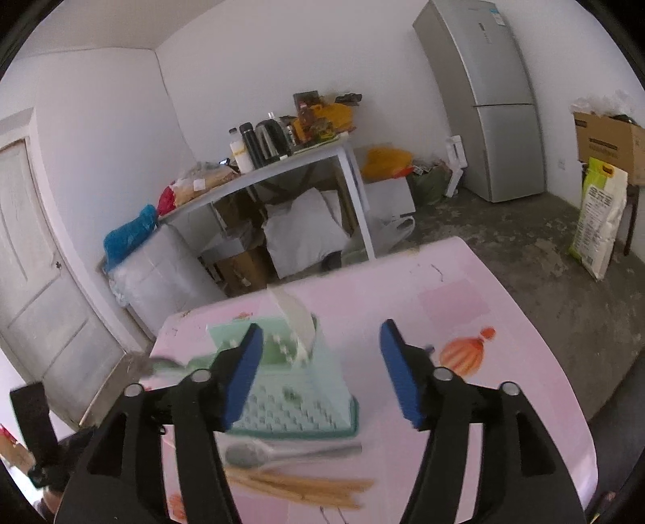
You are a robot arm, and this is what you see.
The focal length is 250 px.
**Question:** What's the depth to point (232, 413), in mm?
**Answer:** ~67 millimetres

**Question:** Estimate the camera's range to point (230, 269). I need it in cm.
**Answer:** ~145.8 centimetres

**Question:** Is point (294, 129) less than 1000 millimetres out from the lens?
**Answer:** nope

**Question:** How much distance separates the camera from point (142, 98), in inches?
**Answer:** ~59.9 inches

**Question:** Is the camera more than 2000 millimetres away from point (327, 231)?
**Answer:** nope

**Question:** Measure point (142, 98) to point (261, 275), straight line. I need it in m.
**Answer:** ~2.162 metres

